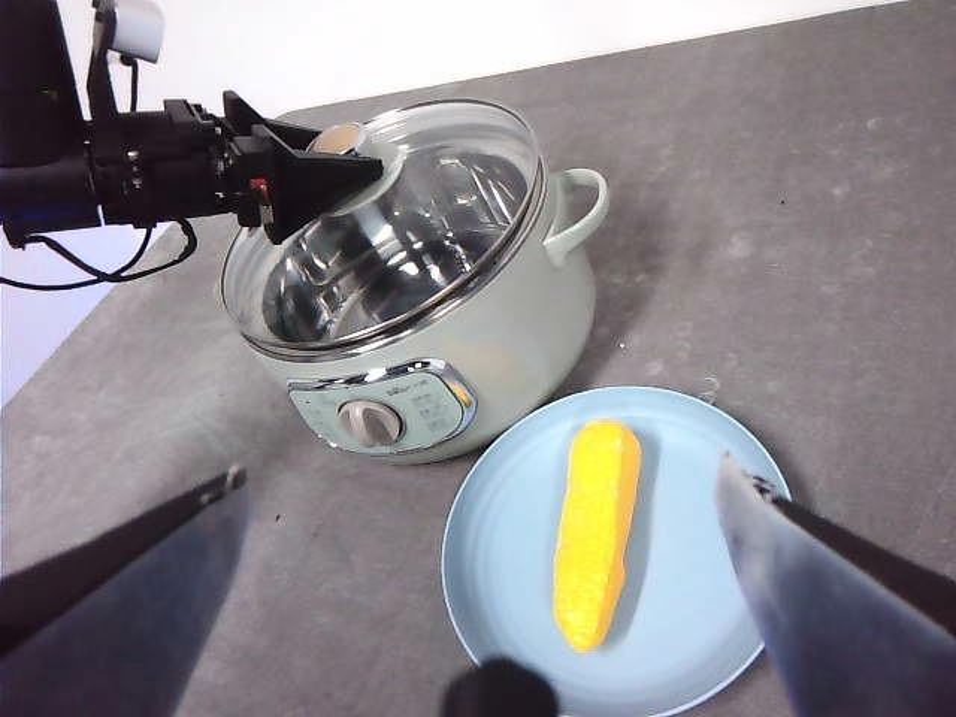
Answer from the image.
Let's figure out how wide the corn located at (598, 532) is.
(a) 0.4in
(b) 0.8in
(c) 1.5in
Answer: c
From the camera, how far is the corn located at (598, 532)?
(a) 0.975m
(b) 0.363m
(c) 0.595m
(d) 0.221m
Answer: b
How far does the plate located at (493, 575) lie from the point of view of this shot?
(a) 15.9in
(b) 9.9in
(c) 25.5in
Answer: a
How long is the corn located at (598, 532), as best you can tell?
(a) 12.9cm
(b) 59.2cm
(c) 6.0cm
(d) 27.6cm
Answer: a
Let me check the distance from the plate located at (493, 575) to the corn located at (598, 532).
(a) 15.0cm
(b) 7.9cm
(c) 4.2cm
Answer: b
